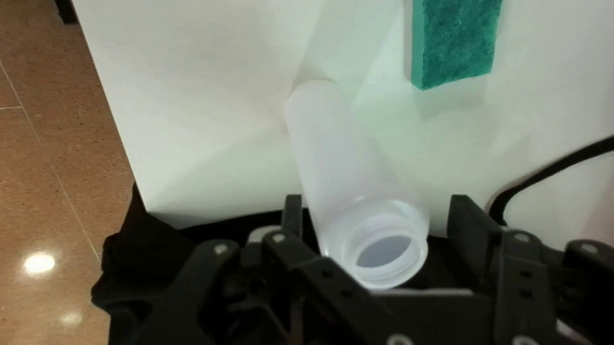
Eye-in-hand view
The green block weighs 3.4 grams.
Given the capless white bottle near x=343, y=174 and the surface at x=446, y=166, return the one closer to the camera. Reply in plain English.
=> Going with the capless white bottle near x=343, y=174.
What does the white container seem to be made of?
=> It seems to be made of translucent plastic.
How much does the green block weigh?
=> The green block weighs 3.4 grams.
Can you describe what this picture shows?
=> A pale, open-mouthed container lies on a white surface near a green spongy block, with black gripper parts in the foreground and a brown tiled floor to the left.
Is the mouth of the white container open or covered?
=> Open
